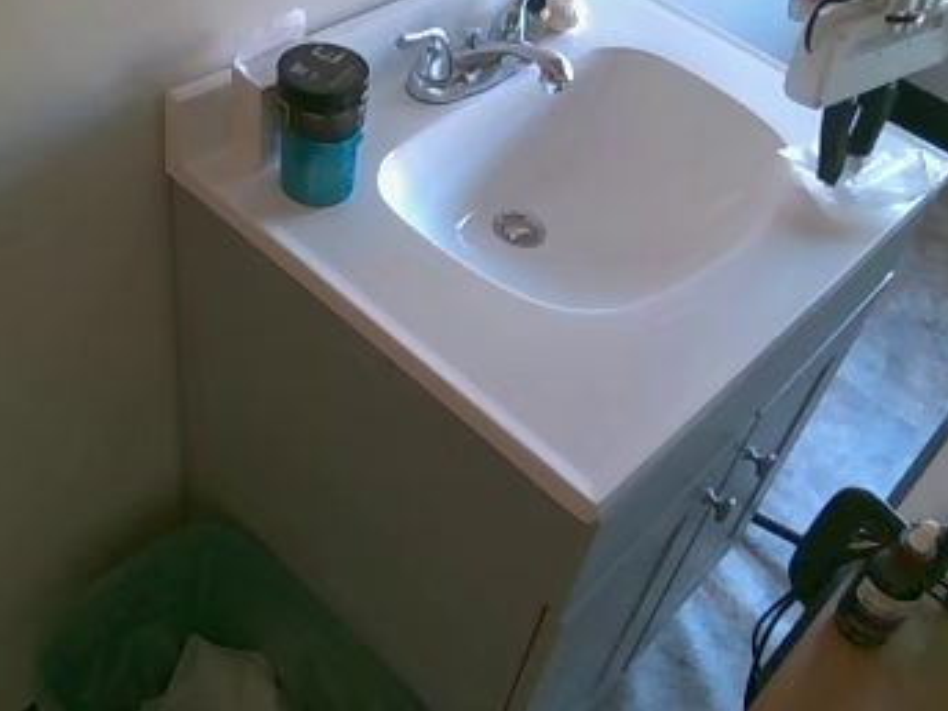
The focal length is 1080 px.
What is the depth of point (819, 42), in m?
0.855
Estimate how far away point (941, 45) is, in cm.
94.9
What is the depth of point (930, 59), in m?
0.949
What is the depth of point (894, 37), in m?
0.903
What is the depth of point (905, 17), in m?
0.880
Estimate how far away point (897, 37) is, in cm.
90.6
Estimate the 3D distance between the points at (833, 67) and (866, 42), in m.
0.044
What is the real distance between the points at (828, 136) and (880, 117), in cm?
5.4
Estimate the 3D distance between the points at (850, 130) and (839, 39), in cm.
11.6
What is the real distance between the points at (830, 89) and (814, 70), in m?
0.028
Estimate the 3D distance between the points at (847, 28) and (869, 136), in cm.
15.8
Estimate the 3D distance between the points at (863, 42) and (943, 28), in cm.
11.3
